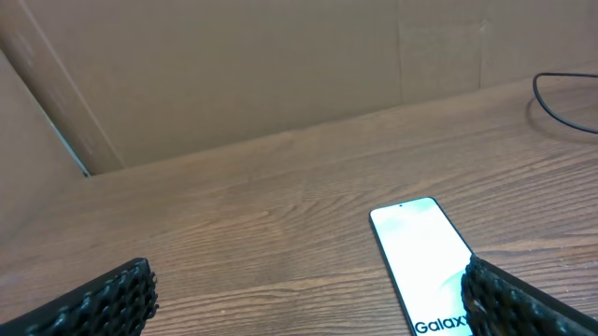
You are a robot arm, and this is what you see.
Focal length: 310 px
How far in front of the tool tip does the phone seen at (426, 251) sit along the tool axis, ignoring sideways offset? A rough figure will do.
6 in
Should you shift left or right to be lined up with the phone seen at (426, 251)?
right
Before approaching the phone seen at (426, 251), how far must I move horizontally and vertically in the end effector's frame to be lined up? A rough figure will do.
right 5 in; down 5 in
